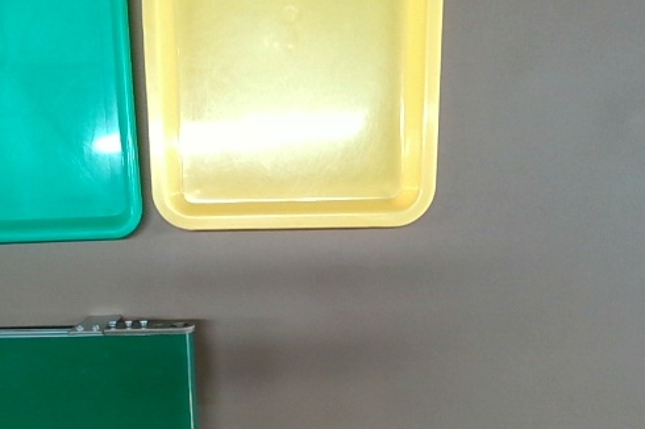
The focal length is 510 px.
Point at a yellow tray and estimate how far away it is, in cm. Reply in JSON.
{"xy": [294, 75], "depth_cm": 48.2}
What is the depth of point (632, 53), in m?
0.47
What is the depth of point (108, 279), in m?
0.53
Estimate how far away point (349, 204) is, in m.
0.49
